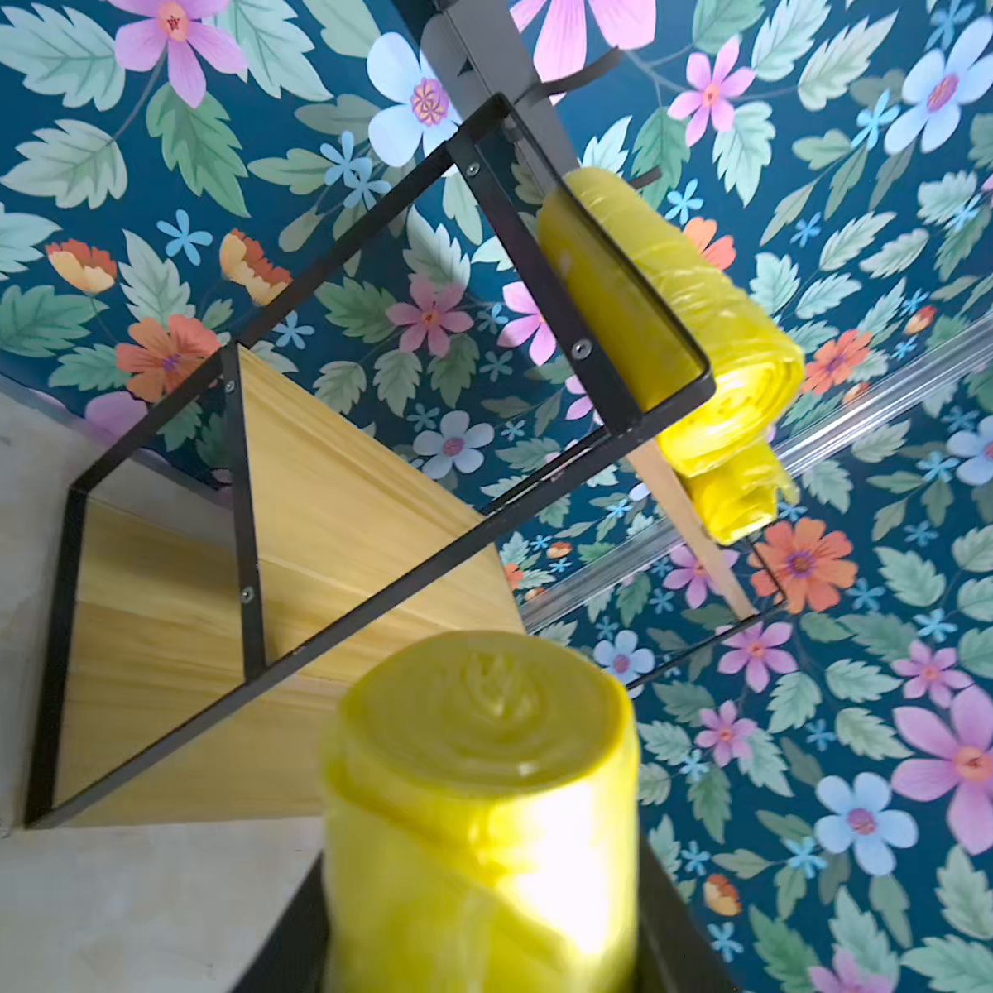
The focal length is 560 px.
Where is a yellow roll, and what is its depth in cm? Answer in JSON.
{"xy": [479, 770], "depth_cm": 6.0}
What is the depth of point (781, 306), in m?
0.582
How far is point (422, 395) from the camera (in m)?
0.543
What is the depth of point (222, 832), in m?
0.360
